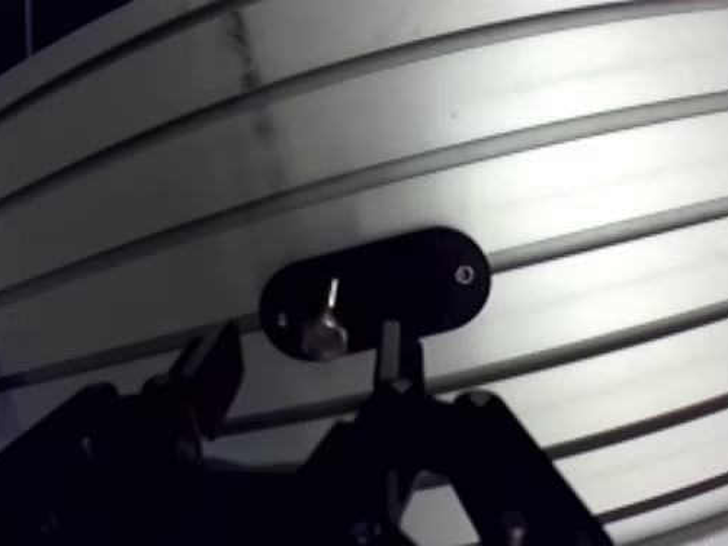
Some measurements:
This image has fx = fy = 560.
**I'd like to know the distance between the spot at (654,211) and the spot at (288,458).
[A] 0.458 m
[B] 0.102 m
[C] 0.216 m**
[C]

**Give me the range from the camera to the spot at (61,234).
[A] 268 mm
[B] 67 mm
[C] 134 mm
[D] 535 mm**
[A]

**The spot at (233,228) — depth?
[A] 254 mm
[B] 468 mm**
[A]

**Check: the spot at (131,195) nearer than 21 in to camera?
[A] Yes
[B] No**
[A]

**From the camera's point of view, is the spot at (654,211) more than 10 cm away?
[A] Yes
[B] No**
[A]

